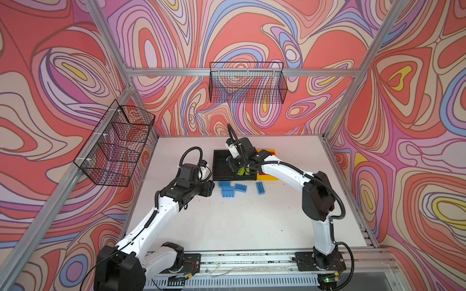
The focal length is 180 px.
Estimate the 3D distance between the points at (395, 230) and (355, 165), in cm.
35.1
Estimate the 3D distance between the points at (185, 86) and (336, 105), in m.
0.924
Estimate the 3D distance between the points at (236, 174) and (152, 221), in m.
0.566
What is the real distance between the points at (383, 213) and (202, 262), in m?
0.836
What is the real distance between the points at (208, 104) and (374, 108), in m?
0.871
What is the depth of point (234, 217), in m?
0.882
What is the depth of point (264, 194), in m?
0.955
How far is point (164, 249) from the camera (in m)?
0.627
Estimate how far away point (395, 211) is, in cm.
73.4
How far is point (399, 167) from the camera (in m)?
0.713
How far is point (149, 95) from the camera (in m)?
1.034
